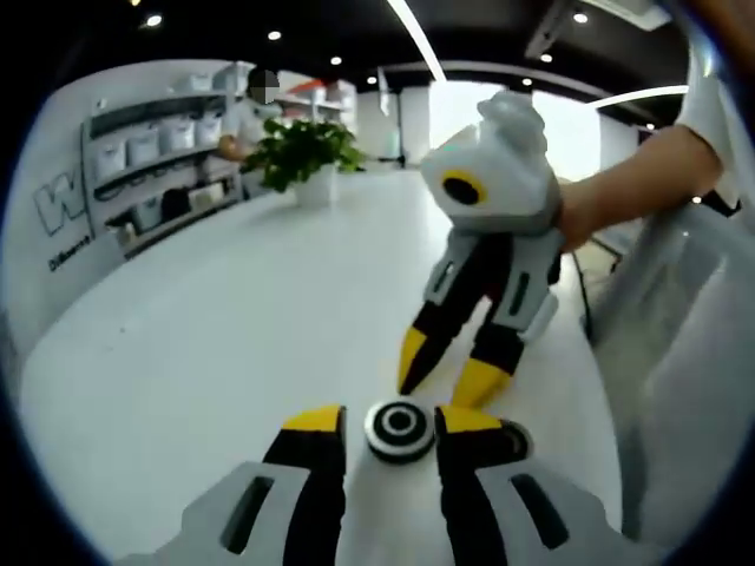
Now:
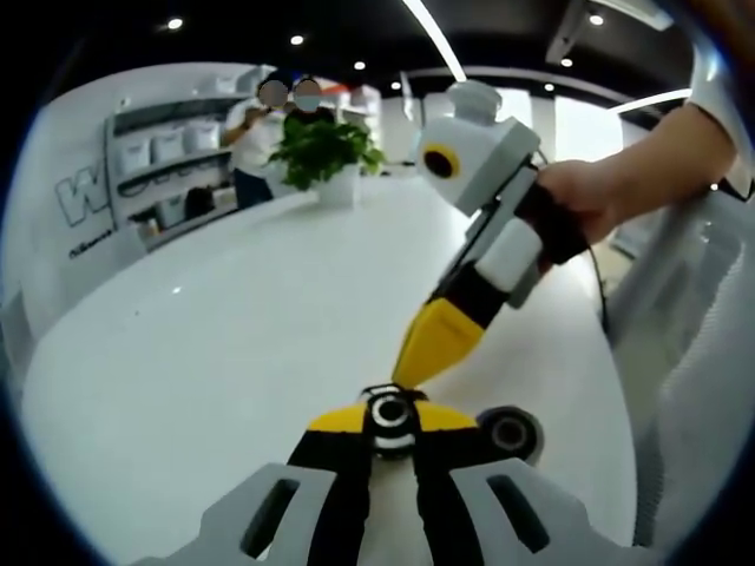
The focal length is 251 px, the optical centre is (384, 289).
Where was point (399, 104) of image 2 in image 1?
[375, 99]
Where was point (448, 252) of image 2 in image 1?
[431, 256]
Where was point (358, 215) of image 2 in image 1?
[337, 215]
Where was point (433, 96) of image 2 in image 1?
[410, 90]
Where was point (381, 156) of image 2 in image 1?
[357, 154]
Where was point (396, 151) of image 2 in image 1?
[371, 146]
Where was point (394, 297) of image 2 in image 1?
[381, 307]
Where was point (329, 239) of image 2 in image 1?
[310, 244]
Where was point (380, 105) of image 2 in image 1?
[355, 100]
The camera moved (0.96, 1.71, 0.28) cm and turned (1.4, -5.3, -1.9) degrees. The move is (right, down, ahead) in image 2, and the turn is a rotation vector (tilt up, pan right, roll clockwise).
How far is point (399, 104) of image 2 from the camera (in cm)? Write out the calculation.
Match in image 1: (375, 99)
Lens distortion: too large to triangulate
Depth ≈ 415.0 cm
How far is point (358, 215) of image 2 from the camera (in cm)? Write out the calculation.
Match in image 1: (337, 215)
Lens distortion: small
With the camera's turn undone = (337, 215) rotated by (-1.4, 5.3, 1.9) degrees = (363, 221)
Shift in y = 221 − 215 = 6 px, too small to triangulate
Depth ≈ 60.9 cm
